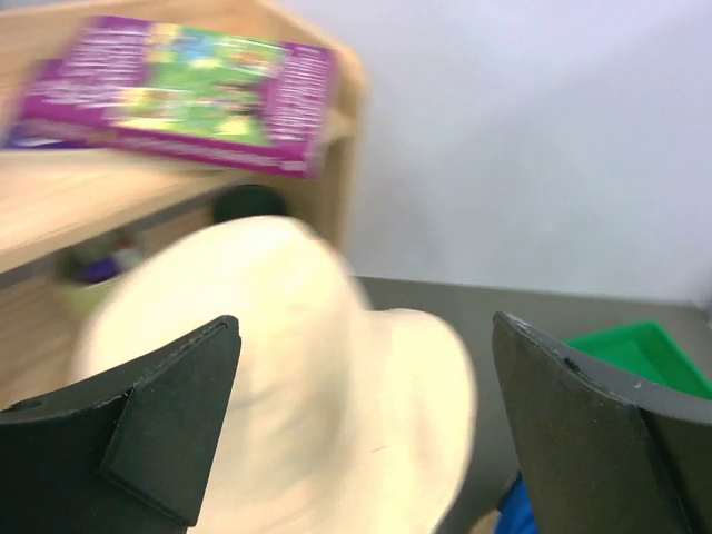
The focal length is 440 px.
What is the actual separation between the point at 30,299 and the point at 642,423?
1.917 feet

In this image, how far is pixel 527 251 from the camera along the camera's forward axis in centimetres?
78.5

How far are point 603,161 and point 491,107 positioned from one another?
20.5cm

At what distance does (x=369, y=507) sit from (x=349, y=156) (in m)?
0.308

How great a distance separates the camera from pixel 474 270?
826mm

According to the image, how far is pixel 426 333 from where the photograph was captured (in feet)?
1.021

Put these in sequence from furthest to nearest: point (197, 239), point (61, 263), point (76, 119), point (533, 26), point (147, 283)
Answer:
point (533, 26) → point (61, 263) → point (76, 119) → point (197, 239) → point (147, 283)

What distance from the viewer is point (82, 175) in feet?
0.977

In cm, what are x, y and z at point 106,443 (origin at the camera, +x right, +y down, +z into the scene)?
(-4.4, 3.1, 7.5)

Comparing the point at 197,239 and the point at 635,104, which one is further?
the point at 635,104

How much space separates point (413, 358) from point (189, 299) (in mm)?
145

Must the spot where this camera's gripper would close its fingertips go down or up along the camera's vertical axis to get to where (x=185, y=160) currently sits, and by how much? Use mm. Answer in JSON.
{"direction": "up", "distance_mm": 93}

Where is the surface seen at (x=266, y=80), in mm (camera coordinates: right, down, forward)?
(-73, -143, 331)

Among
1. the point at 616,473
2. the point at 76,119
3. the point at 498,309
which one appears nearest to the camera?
the point at 616,473

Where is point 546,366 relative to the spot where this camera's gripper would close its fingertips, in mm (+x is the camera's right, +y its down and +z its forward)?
(43, 4, -46)

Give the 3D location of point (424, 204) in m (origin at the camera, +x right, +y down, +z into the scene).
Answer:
(0.101, -0.103, 0.703)

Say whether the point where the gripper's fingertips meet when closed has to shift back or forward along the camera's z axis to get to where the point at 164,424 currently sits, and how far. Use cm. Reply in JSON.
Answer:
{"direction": "back", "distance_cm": 5.4}

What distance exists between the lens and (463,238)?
761 mm

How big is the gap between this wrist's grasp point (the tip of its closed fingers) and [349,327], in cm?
9.7

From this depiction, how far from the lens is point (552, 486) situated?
0.331ft

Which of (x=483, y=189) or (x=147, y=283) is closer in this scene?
(x=147, y=283)

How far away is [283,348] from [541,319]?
0.722 meters

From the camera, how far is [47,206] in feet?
0.907

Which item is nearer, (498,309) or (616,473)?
(616,473)

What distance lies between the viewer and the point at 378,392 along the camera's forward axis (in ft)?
0.831

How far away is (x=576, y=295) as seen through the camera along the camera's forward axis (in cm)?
87.1

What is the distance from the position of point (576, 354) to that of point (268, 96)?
0.943ft
